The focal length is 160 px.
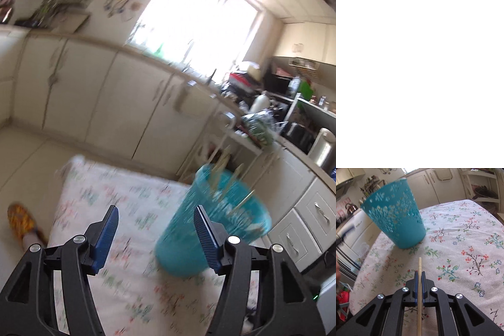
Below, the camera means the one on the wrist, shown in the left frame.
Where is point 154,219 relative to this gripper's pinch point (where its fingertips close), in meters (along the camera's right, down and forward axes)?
(-0.015, 0.069, 0.184)

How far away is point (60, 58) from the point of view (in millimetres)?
648

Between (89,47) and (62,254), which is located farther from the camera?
(89,47)

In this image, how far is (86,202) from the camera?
25.2 cm

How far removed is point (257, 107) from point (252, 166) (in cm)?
49.1

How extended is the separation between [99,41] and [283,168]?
4.435 ft

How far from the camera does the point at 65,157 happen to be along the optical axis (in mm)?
898

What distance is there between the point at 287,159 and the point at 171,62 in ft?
4.182

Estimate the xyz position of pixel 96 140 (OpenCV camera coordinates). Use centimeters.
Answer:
(-49.9, -19.4, 102.3)

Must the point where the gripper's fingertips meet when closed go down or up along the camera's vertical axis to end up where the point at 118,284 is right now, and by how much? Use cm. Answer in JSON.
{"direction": "down", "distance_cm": 12.7}

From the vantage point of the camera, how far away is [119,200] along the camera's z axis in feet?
0.993

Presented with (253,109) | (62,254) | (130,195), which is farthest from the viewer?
(253,109)

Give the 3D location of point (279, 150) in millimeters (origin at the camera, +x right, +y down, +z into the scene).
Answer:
(729, -108, 843)

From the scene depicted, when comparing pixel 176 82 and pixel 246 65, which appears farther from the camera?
pixel 246 65

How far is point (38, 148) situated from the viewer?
0.805 meters

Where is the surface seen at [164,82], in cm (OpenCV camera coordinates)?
(-1.5, -52.8, 88.3)

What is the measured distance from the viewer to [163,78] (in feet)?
2.855

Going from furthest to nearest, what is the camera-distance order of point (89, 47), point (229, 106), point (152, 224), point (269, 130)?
point (229, 106), point (269, 130), point (89, 47), point (152, 224)

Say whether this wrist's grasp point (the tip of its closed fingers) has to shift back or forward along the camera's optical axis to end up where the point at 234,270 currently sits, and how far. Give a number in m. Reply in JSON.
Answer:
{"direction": "back", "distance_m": 0.076}

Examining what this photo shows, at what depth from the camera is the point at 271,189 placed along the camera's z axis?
83.6 centimetres

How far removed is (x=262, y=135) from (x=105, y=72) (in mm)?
1033

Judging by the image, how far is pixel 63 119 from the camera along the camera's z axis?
2.903ft

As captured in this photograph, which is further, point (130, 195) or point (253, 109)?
point (253, 109)

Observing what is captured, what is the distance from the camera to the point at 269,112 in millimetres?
888

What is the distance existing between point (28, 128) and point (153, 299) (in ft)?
4.372

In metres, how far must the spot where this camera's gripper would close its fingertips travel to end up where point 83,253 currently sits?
0.074

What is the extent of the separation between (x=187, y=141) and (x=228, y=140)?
310mm
